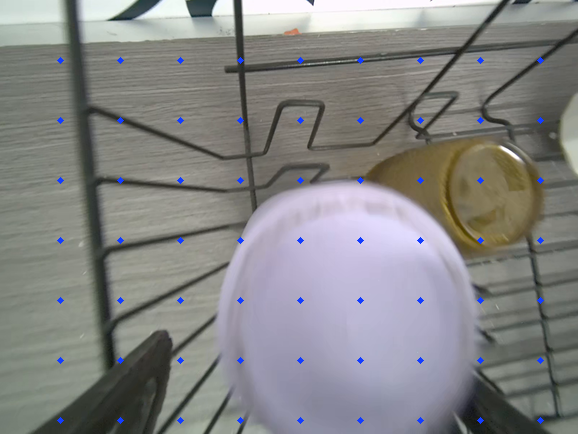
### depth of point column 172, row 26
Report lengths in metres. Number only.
0.217

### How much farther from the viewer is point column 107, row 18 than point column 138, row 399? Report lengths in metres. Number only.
0.125

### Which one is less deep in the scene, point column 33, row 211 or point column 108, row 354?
point column 108, row 354

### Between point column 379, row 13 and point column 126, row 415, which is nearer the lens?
point column 126, row 415

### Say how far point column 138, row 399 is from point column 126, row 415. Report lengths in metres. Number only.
0.005

